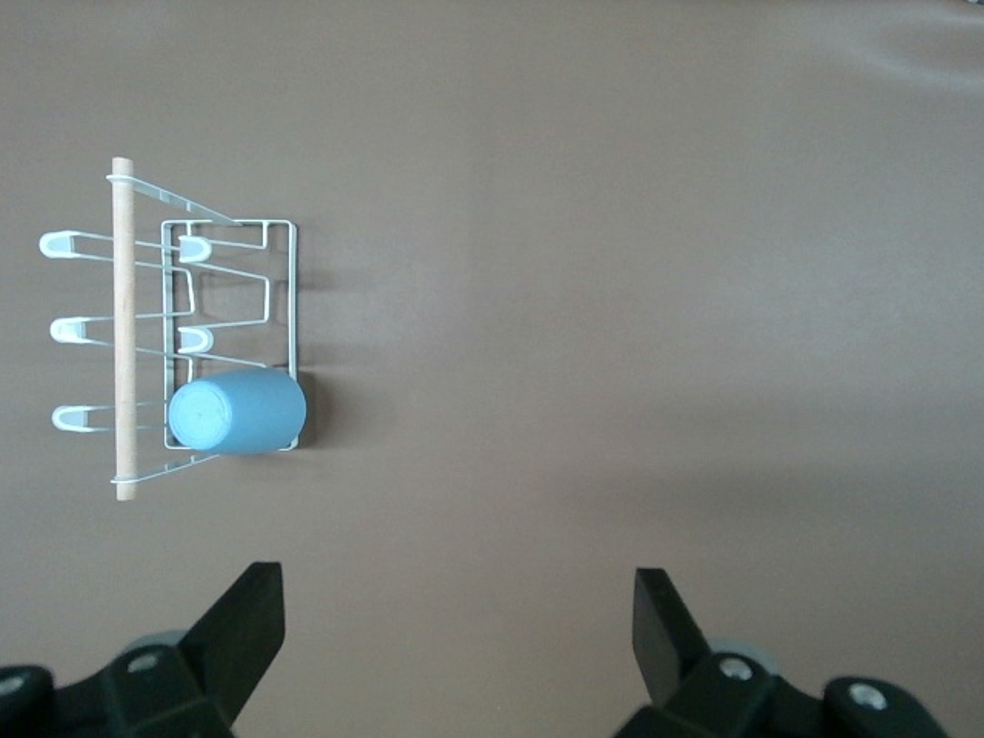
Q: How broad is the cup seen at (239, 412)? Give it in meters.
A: ~0.067 metres
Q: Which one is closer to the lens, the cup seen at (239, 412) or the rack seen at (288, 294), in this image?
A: the cup
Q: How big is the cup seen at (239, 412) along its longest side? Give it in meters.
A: ~0.117 metres
